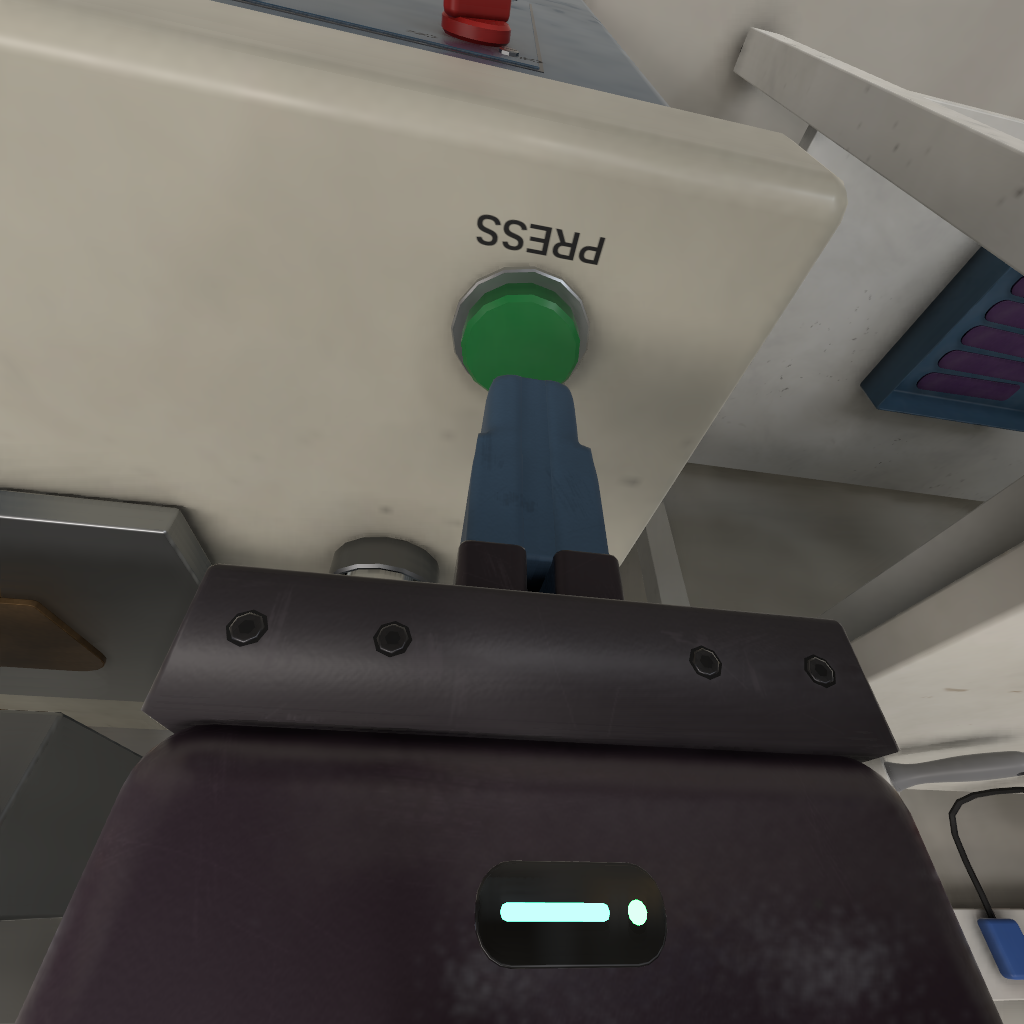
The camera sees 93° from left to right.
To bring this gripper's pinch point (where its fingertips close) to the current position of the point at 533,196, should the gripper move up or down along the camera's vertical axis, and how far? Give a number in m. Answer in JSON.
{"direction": "up", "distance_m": 0.068}

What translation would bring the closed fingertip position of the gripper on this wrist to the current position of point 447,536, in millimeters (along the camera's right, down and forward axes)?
(-37, 34, 131)

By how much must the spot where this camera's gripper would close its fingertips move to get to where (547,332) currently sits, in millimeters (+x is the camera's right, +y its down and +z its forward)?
(10, -37, 24)

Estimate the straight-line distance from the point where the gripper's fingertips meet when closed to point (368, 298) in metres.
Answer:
0.075

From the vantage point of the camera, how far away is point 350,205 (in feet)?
0.449

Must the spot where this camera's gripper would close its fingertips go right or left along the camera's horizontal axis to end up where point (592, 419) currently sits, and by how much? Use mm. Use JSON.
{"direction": "right", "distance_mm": 31}

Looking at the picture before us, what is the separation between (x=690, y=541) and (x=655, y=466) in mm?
913

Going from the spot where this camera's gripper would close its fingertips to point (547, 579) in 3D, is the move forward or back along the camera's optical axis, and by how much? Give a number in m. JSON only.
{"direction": "back", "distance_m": 0.044}

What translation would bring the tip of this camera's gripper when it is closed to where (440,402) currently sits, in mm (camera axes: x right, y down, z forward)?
(-30, -23, 61)

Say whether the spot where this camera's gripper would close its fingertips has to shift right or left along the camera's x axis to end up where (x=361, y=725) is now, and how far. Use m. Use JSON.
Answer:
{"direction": "left", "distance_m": 0.019}

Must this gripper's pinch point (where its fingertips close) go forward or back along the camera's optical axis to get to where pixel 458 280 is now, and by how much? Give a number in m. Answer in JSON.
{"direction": "forward", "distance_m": 0.023}

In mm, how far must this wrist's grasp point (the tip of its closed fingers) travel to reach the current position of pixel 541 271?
58

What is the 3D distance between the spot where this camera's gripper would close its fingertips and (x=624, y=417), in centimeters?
8.2

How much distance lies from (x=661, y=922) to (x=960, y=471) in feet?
4.781

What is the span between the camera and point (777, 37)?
0.654 metres

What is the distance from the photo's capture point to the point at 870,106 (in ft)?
1.521

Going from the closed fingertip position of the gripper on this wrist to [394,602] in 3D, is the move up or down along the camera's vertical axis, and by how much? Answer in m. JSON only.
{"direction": "down", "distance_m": 0.033}

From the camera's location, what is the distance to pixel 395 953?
0.142 feet

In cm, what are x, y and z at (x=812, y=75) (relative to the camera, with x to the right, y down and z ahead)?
(34.7, -50.4, 55.4)

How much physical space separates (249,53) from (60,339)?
0.397ft
